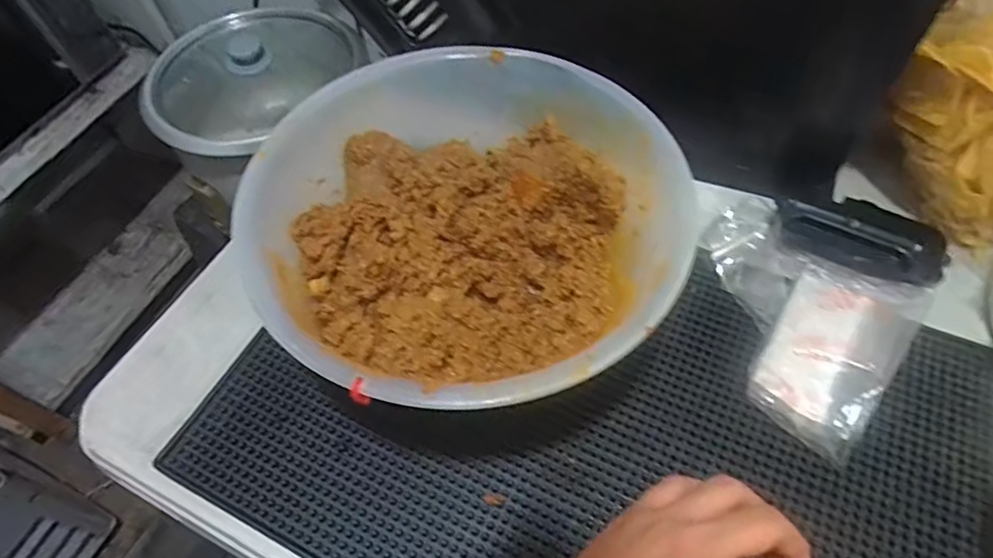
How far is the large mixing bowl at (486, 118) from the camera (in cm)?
35.3
